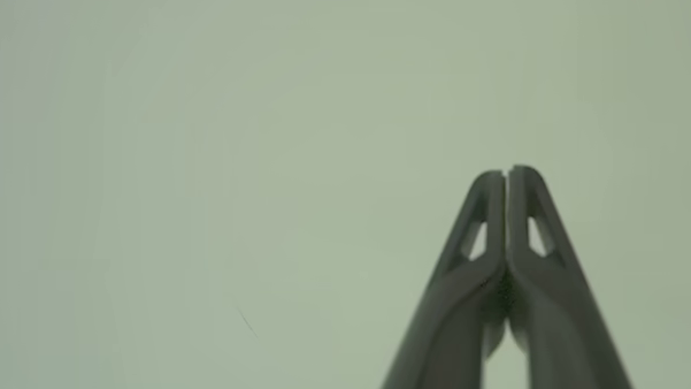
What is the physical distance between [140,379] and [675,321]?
752 mm

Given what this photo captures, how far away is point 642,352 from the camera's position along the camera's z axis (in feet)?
2.625

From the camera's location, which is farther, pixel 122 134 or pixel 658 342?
pixel 658 342

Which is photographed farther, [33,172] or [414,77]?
[33,172]

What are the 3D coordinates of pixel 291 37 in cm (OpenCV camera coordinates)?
(-4.8, -14.5, 54.5)

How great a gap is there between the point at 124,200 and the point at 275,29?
0.267 m

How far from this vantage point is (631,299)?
2.403ft

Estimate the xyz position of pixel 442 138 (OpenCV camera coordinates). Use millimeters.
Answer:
(101, -59, 600)

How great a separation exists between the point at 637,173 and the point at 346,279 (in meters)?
0.374

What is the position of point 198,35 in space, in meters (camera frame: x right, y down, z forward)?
(-0.129, -0.145, 0.552)

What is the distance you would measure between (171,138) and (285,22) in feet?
0.582

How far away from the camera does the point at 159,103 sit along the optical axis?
1.971 ft

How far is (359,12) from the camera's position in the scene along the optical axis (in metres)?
0.523

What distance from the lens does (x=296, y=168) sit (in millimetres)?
638

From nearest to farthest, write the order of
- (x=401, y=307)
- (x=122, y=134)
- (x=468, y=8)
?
1. (x=468, y=8)
2. (x=122, y=134)
3. (x=401, y=307)

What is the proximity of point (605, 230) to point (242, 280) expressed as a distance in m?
0.447

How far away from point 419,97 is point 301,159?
0.471ft

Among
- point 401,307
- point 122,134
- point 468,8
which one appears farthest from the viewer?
point 401,307

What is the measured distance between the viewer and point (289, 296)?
29.93 inches

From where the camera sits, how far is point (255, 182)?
2.139 ft

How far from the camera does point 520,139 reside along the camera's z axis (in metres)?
0.591

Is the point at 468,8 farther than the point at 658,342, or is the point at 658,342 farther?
the point at 658,342

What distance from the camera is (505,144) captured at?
0.596 meters
